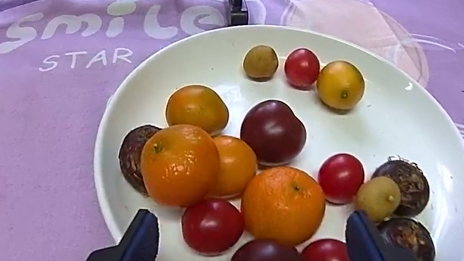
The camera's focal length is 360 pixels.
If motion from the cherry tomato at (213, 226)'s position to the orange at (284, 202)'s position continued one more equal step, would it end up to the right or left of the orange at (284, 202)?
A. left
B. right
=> B.
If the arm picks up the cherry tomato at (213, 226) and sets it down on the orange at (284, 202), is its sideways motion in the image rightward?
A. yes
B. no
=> A.
